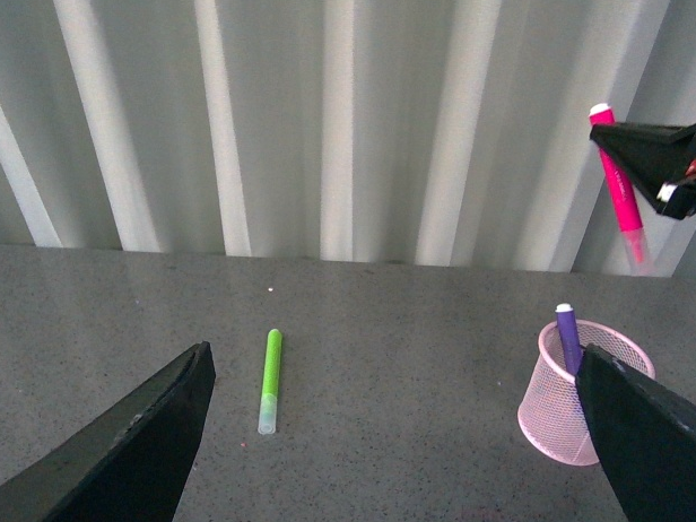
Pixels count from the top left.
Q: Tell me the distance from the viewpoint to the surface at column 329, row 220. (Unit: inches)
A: 25.5 inches
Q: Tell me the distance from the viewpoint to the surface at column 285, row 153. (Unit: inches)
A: 24.7 inches
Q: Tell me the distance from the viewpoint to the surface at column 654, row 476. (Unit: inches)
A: 3.0 inches
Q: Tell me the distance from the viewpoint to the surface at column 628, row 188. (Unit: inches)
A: 12.3 inches
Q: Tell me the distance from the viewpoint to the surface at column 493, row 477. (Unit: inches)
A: 15.0 inches
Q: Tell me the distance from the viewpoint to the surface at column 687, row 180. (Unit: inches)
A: 10.8 inches
